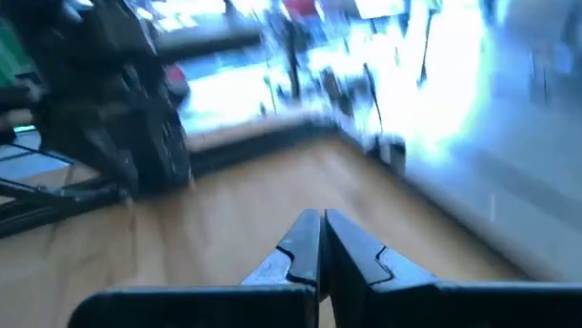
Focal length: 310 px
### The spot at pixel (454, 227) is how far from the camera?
42.4 centimetres

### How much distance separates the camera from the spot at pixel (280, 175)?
56.1 centimetres

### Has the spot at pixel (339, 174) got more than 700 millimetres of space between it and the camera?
no

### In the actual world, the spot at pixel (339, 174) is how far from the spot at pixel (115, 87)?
37.7 centimetres

